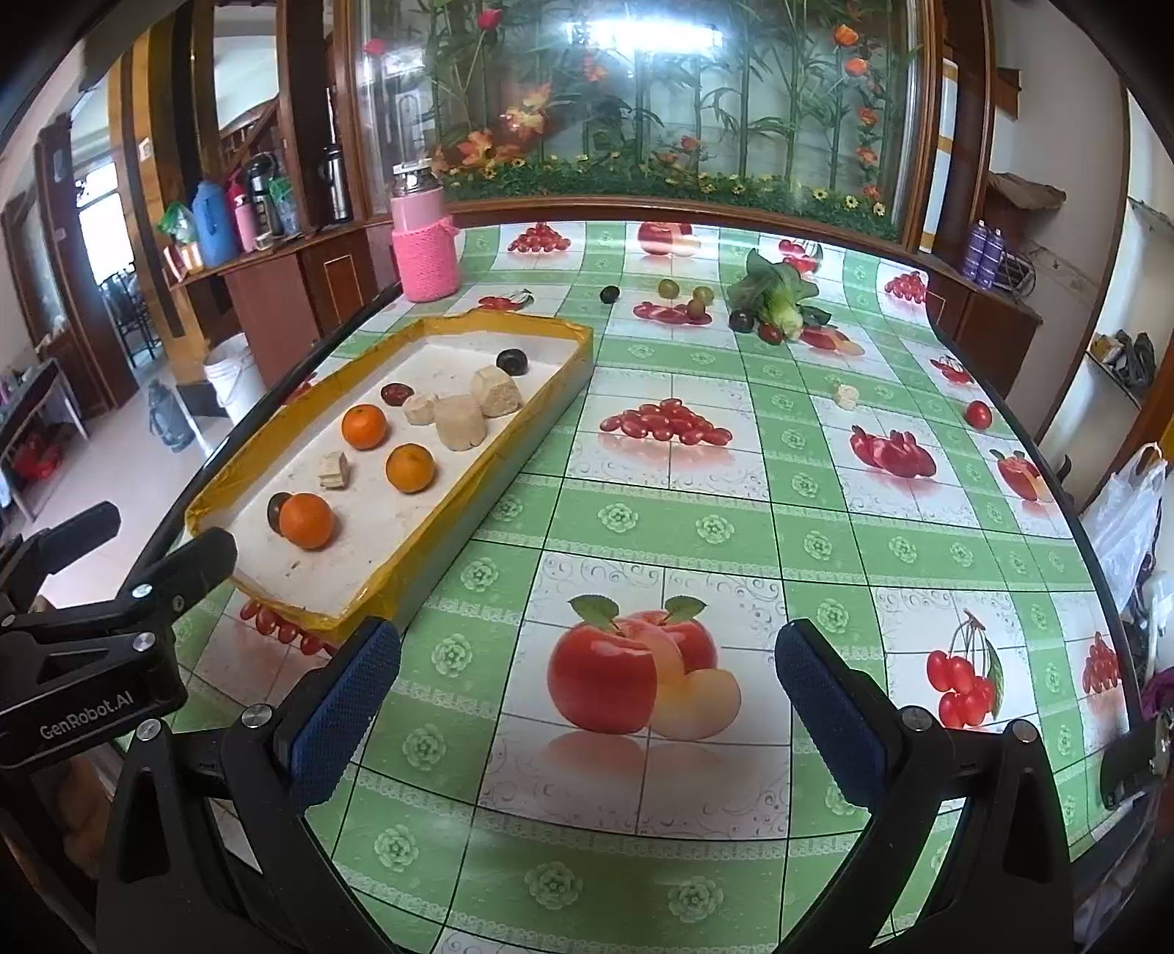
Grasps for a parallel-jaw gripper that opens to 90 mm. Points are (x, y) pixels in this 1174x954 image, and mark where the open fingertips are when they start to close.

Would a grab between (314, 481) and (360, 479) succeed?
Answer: Yes

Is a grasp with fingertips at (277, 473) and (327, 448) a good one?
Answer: No

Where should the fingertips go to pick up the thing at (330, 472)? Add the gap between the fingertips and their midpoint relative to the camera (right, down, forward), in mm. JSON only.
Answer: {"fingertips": [[310, 492], [365, 462]], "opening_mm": 46, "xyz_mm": [-172, -9, 283]}

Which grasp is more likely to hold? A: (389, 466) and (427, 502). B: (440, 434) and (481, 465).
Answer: A

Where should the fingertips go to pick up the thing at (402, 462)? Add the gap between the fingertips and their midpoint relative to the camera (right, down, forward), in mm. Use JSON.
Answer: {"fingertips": [[376, 493], [451, 465]], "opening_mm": 53, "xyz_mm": [-110, -7, 278]}

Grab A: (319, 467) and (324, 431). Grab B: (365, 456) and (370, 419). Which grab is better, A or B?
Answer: B

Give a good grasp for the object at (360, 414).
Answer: [[325, 449], [410, 418]]

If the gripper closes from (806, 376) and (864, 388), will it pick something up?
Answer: No

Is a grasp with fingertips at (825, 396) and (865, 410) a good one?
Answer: Yes

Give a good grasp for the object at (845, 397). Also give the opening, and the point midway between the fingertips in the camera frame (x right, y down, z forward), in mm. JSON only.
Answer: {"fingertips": [[824, 392], [865, 411]], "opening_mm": 42, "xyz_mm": [233, -79, 349]}

